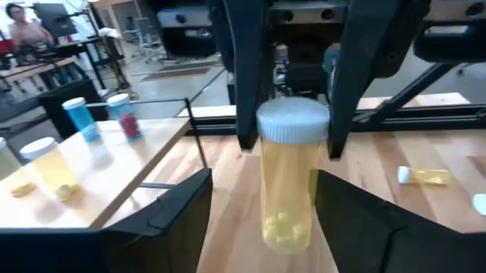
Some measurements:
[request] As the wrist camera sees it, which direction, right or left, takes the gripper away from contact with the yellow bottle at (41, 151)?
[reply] right
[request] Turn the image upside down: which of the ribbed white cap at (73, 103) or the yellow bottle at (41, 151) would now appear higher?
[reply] the yellow bottle
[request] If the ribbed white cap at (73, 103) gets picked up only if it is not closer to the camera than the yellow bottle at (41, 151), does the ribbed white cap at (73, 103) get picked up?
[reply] yes
